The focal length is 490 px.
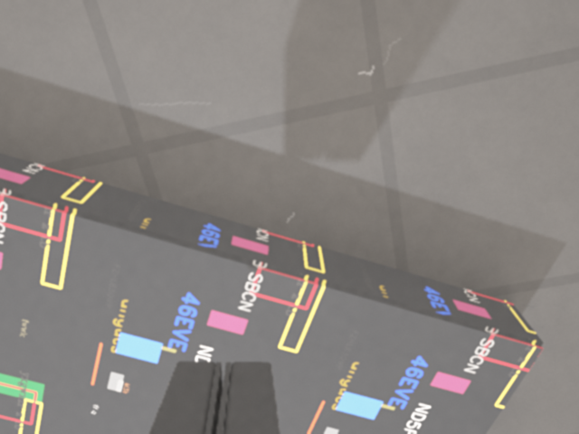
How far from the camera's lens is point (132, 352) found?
0.113 meters

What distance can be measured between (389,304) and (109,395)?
7.1 centimetres

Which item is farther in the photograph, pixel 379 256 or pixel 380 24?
pixel 379 256

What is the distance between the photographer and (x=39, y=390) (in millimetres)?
117

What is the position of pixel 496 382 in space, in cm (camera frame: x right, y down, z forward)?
(4.9, 3.9, 11.8)

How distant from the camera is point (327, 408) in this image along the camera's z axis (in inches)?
4.76

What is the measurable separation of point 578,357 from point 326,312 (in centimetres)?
7.8

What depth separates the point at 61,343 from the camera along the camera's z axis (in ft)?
0.367

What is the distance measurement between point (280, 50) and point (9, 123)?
0.064 metres

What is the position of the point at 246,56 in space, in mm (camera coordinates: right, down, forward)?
(-9, -34, 104)

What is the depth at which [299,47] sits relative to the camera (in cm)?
10.4

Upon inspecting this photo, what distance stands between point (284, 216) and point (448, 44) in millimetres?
52

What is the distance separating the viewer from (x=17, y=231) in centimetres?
10.0

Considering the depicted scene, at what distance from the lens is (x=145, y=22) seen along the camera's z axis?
0.101 metres

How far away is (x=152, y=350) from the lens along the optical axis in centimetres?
11.3
